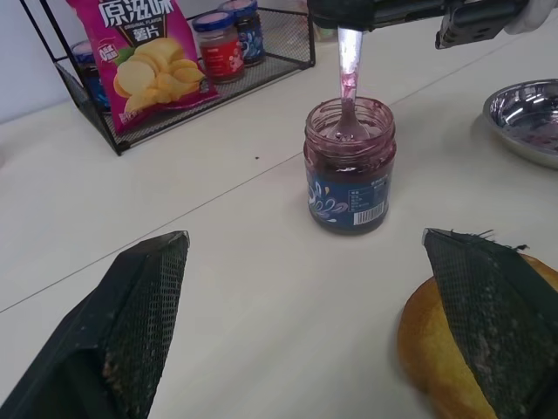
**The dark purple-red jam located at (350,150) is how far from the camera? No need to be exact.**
21cm

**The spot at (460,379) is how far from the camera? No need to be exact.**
15cm

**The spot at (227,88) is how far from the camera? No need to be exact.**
48cm

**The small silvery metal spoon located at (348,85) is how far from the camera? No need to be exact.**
21cm

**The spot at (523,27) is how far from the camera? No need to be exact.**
21cm

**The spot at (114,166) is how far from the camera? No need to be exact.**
37cm

